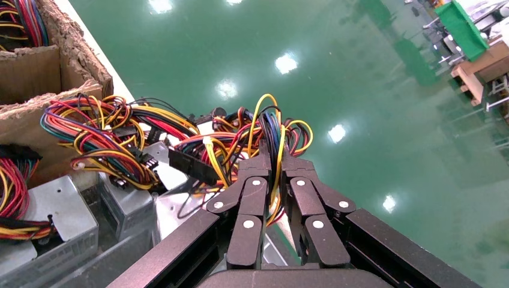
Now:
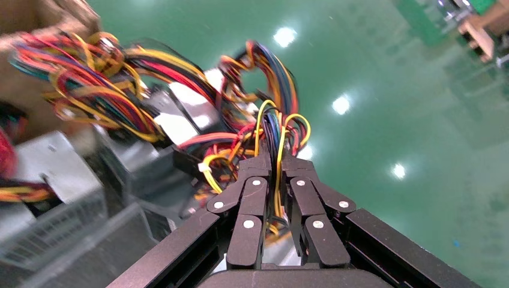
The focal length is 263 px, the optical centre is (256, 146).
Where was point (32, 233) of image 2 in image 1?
[31, 265]
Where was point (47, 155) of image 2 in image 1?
[54, 196]
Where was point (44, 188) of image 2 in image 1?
[48, 225]
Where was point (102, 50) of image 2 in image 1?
[113, 107]
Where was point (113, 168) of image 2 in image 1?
[110, 208]
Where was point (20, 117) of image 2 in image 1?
[36, 161]
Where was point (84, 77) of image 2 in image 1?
[98, 139]
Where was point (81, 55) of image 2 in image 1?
[94, 111]
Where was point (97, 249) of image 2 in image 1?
[83, 276]
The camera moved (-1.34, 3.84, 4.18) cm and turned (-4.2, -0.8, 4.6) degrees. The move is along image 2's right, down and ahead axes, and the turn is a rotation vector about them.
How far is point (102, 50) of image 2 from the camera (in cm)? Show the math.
Match in image 1: (113, 107)
Lens distortion: small
With the camera's turn undone = (113, 107) rotated by (4.2, 0.8, -4.6) degrees = (113, 99)
Shift in y = 99 − 50 = 49 px
Pixels from centre = 99 − 146 = -47 px
Depth = (focal length × move down − pixels from centre × move ahead) / shift = (263 × 3.84 − (-47) × 4.18) / 49 = (1009.92 − (-196.46)) / 49 = 1206.38 / 49 = 24.6 cm
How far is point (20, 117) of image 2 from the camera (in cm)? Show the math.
Match in image 1: (36, 161)
Lens distortion: small
With the camera's turn undone = (36, 161) rotated by (4.2, 0.8, -4.6) degrees = (44, 159)
Shift in y = 159 − 117 = 42 px
Pixels from centre = 159 − 146 = 13 px
Depth = (focal length × move down − pixels from centre × move ahead) / shift = (263 × 3.84 − 13 × 4.18) / 42 = (1009.92 − 54.34) / 42 = 955.58 / 42 = 22.8 cm
